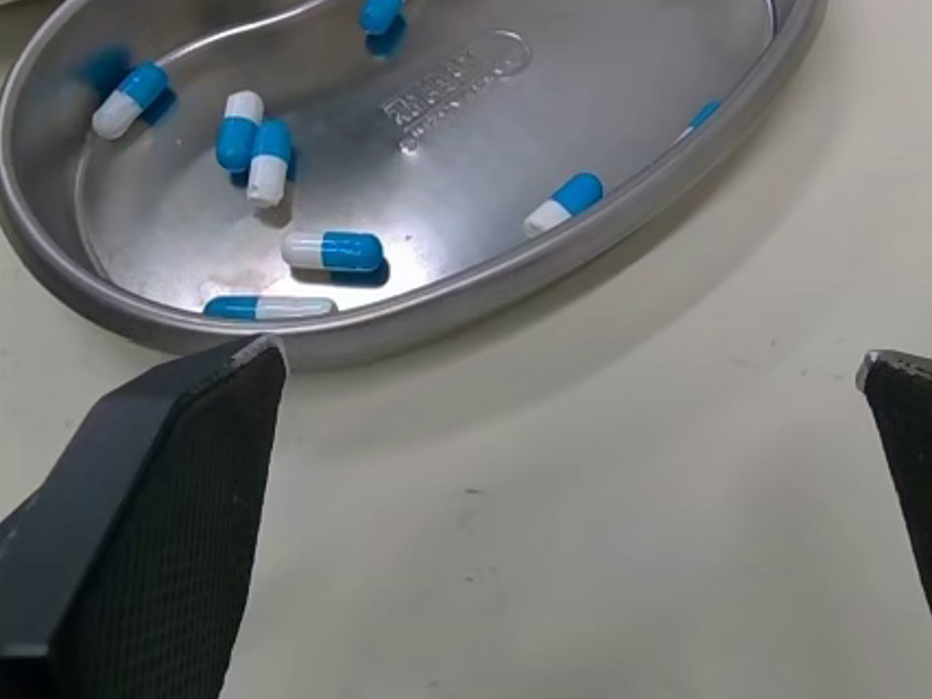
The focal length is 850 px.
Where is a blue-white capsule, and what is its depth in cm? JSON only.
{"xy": [145, 86], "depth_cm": 18.3}
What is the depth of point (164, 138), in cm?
18.3
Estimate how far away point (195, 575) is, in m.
0.074
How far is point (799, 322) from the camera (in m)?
0.154
